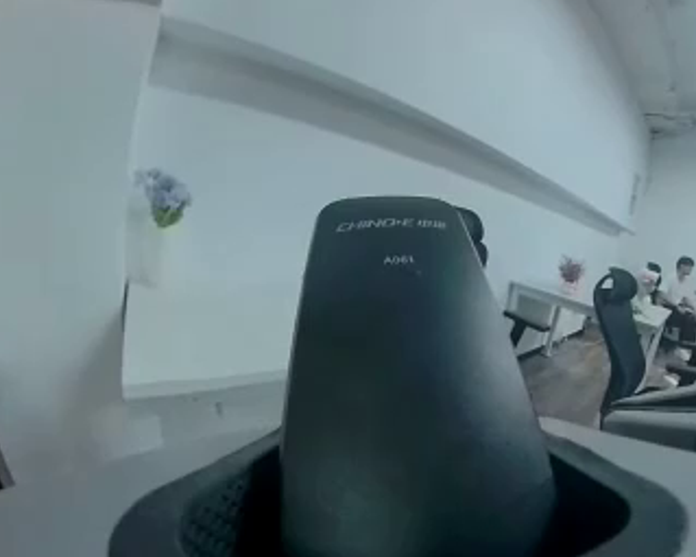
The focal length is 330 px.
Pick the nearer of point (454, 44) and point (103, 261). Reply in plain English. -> Point (103, 261) sits closer.
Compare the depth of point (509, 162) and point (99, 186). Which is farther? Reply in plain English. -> Point (509, 162) lies farther out.
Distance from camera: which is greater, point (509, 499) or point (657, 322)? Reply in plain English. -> Looks like point (657, 322).
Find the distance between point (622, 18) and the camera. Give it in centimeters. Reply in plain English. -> Around 166.1 centimetres.
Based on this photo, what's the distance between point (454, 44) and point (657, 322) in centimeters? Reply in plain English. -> It's about 184.3 centimetres.
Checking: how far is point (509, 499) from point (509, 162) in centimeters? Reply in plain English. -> Best guess: 191.5 centimetres.
